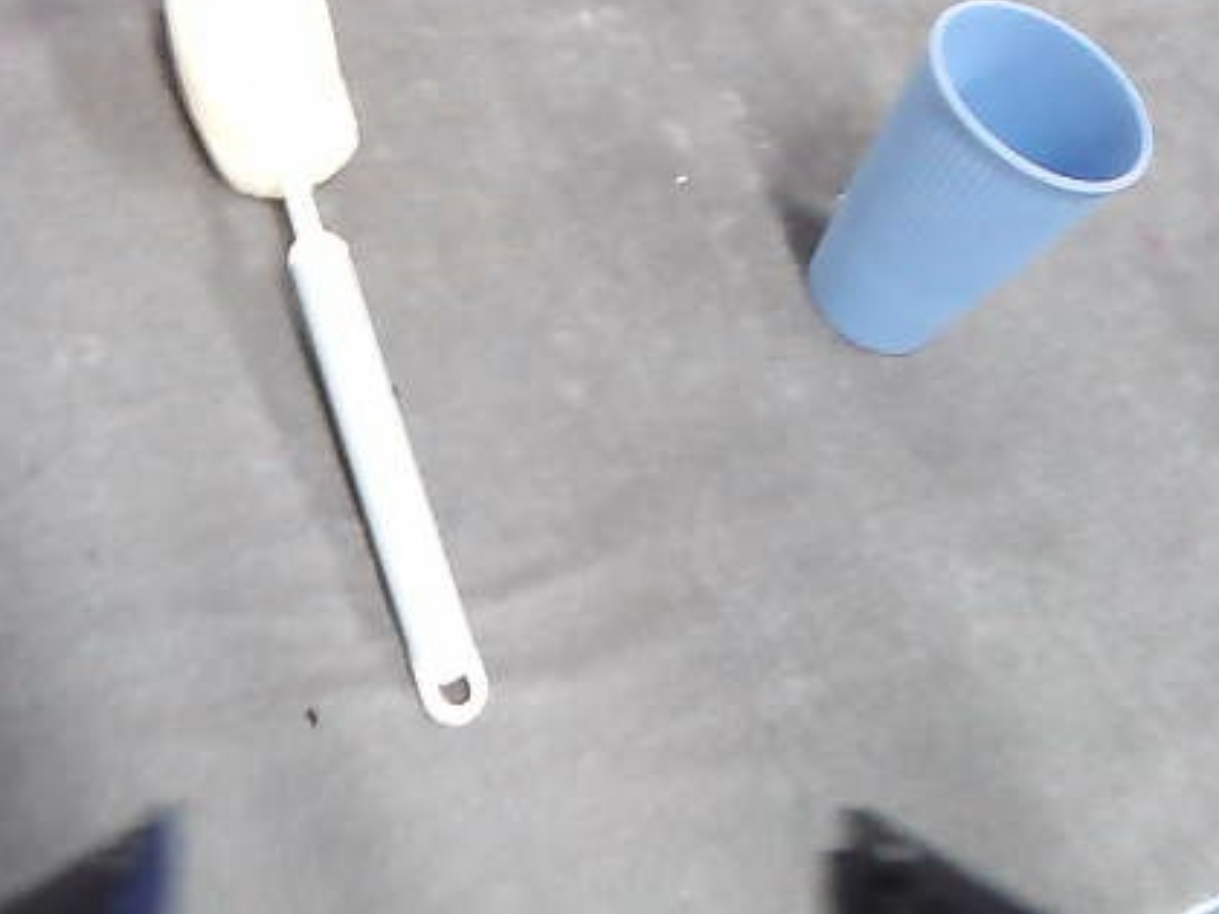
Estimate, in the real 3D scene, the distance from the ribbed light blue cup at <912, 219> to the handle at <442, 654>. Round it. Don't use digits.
Twenty-two centimetres
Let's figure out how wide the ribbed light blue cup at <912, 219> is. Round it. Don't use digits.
Seven centimetres
